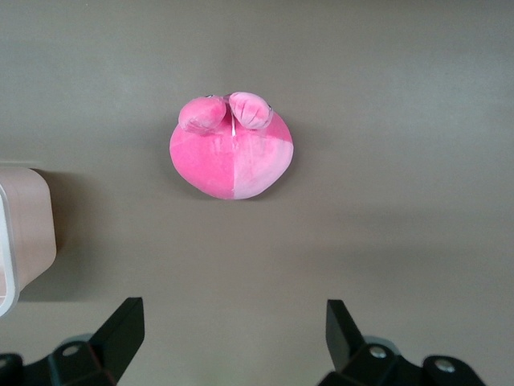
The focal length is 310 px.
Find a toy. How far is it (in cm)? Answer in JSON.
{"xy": [230, 144], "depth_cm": 40.3}
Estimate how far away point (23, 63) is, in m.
0.519
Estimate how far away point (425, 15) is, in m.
0.509
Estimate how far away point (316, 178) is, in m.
0.559
